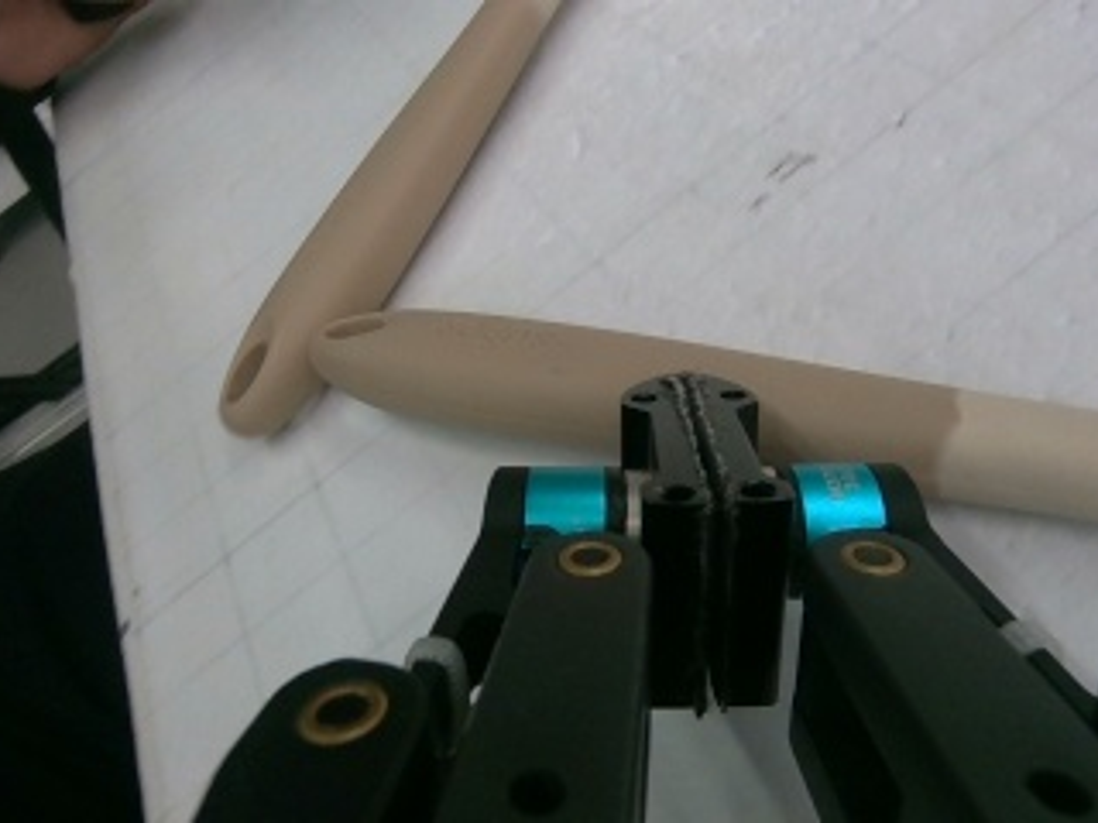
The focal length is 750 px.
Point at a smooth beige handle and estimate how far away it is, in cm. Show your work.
Position in the image: (351, 258)
Edge pixels: (347, 184), (424, 235)
Span in pixels = sqrt((424 - 347)^2 + (235 - 184)^2) = 92 px
Actual span: about 2.0 cm
Distance from the camera = focal length * actual span / span in pixels = 750 * 2.0 / 92 = 16.3 cm
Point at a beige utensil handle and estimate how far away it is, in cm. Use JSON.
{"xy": [530, 378], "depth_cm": 11.1}
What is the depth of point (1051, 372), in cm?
10.6
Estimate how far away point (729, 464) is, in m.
0.078
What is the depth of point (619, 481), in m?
0.084
